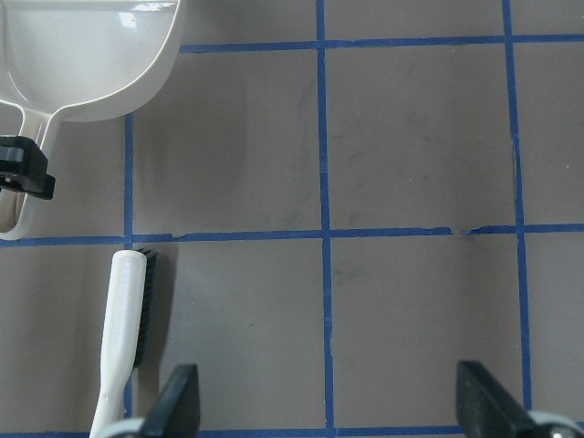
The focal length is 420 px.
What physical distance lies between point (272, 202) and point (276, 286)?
103 millimetres

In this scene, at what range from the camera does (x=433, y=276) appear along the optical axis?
20.18 inches

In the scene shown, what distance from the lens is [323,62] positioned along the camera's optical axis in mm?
529

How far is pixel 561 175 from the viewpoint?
0.52 m

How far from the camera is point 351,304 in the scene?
0.51m

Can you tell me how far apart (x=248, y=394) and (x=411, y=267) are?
0.819 ft

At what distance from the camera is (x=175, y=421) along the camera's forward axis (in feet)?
0.38

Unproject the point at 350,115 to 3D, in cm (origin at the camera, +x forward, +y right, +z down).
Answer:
(52.5, 6.6, -12.5)

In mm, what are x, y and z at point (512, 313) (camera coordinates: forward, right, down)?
(509, 260, 118)

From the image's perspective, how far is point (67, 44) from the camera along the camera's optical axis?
0.48 meters

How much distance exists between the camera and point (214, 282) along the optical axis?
0.52 metres

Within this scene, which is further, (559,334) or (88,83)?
(559,334)

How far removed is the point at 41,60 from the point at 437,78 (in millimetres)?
466

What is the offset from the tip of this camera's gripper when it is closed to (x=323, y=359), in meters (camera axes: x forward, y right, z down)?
(0.350, 0.021, 0.114)

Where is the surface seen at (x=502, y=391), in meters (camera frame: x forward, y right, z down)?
(0.123, 0.060, 0.051)

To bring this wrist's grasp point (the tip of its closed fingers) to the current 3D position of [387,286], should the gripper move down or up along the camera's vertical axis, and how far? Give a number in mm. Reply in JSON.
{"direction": "down", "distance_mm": 26}

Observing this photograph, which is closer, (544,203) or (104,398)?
(104,398)

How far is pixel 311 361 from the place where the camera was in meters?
0.51

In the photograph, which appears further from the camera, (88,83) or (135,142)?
(135,142)

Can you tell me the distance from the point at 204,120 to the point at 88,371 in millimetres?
340

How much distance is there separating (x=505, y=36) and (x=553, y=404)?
45.5cm

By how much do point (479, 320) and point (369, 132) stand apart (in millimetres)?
265

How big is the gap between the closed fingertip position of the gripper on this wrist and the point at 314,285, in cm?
35.6

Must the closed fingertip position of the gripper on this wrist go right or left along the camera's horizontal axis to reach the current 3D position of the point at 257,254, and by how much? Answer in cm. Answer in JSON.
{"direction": "left", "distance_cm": 5.9}

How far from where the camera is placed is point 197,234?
0.52 metres
